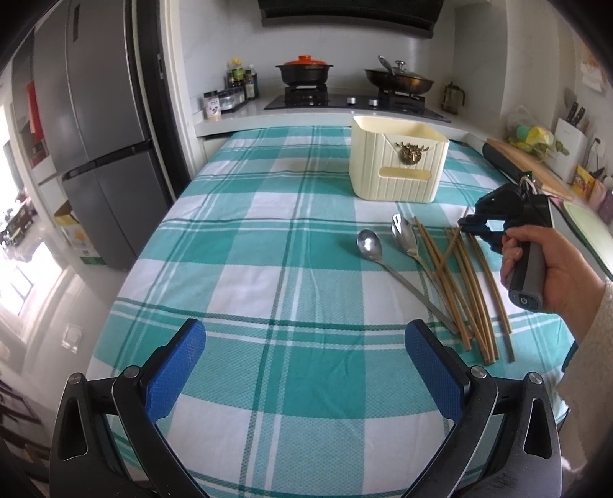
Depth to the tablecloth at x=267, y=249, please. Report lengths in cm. Approximately 32.1 centimetres.
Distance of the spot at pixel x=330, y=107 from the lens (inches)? The camera is 29.6 inches from the spot at pixel x=330, y=107.
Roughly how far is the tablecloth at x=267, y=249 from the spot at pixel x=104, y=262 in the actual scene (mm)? Estimated: 1707 millimetres.
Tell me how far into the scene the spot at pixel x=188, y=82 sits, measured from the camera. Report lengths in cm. The depth is 60.3 centimetres.
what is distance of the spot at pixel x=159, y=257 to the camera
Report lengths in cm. Its depth is about 31.7 centimetres.
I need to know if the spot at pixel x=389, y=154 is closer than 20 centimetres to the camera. no
